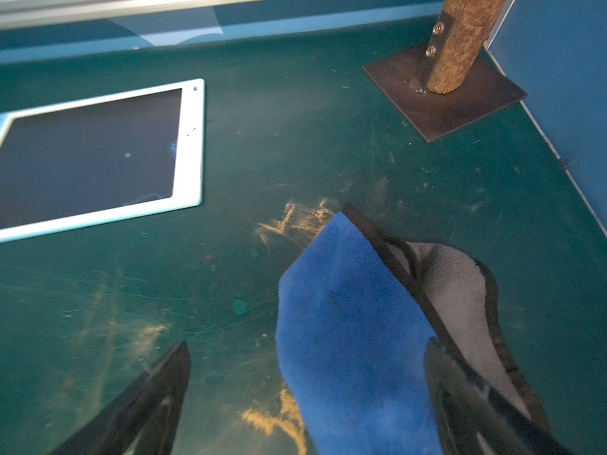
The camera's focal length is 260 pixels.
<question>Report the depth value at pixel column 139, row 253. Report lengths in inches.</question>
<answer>10.0 in</answer>
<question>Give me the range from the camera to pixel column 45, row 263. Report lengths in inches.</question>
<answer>10.0 in</answer>
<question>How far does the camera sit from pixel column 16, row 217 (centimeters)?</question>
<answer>27.8 cm</answer>
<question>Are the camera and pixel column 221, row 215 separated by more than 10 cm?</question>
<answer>Yes</answer>
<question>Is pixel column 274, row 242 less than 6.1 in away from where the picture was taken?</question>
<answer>No</answer>
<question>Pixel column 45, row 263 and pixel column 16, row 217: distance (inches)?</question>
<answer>3.0 in</answer>
